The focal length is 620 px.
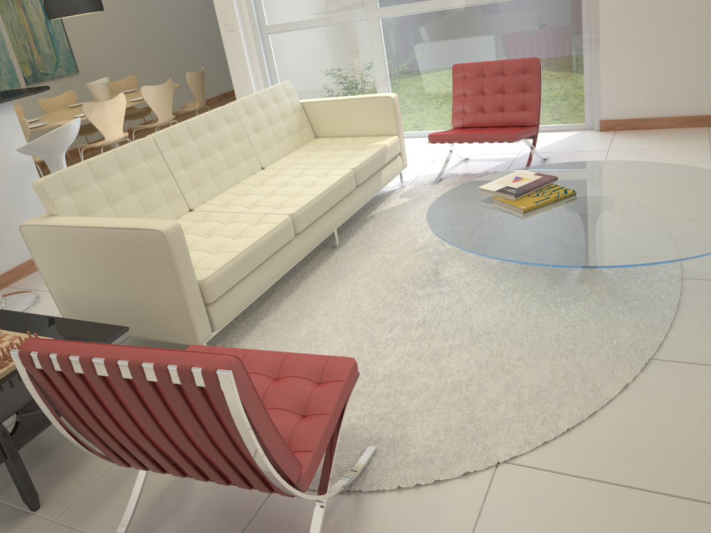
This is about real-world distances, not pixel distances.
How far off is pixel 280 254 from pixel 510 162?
247cm

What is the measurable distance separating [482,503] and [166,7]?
378 inches

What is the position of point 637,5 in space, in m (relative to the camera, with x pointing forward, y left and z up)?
(4.83, -2.24, 2.07)

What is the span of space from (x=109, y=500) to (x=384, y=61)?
4.84m

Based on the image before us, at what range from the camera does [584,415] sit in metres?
2.26

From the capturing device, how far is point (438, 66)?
5.82 metres

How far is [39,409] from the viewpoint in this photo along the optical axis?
7.47 feet

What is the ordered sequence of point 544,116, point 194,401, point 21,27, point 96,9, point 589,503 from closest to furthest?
point 194,401 → point 589,503 → point 544,116 → point 96,9 → point 21,27

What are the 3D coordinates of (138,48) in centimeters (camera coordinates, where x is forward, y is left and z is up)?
(915, 325, 327)

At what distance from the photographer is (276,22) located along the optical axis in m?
6.34

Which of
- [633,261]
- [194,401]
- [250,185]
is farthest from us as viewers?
[250,185]

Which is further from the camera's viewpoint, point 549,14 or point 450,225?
point 549,14

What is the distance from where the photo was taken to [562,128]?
5.57 metres

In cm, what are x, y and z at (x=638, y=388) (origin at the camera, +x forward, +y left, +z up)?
(234, -105, -45)

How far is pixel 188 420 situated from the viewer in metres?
1.60

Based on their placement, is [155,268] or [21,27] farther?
[21,27]

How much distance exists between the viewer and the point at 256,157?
14.2 feet

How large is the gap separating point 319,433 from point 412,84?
476 centimetres

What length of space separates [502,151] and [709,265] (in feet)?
8.26

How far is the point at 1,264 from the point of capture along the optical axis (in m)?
4.33

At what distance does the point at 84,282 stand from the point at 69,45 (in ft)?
21.1

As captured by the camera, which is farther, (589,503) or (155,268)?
(155,268)

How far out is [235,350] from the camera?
229 cm
